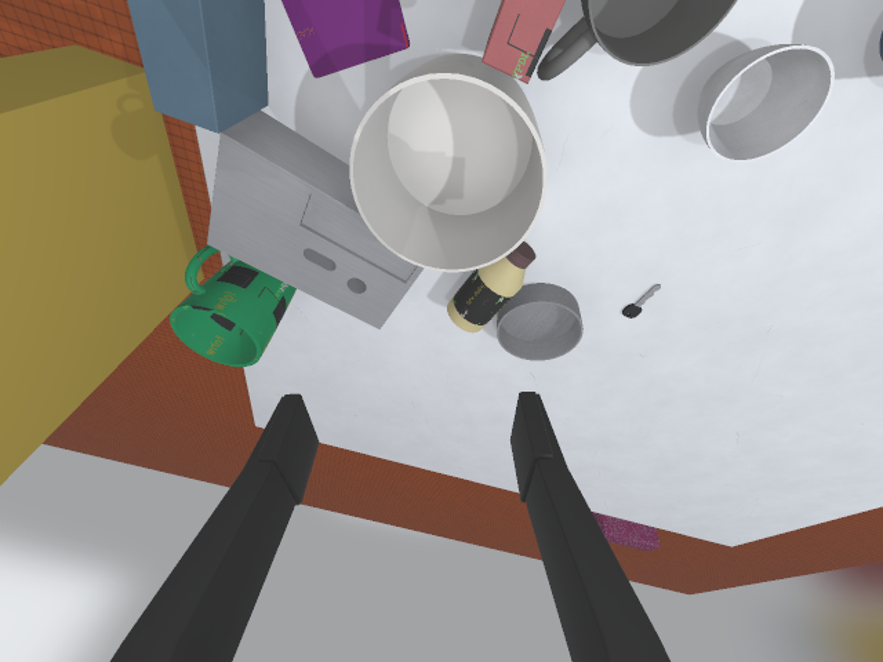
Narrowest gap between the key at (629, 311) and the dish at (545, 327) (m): 0.048 m
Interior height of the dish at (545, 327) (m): 0.031 m
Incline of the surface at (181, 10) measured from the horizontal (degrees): 0°
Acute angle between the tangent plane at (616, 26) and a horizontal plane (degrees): 0°
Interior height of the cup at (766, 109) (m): 0.046 m
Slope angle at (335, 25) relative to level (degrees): 0°
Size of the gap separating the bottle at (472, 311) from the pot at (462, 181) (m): 0.028 m
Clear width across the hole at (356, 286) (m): 0.020 m
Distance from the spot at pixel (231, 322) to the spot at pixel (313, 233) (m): 0.197 m
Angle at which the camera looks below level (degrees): 44°
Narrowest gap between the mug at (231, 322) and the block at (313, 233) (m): 0.015 m
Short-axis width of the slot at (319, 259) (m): 0.015 m
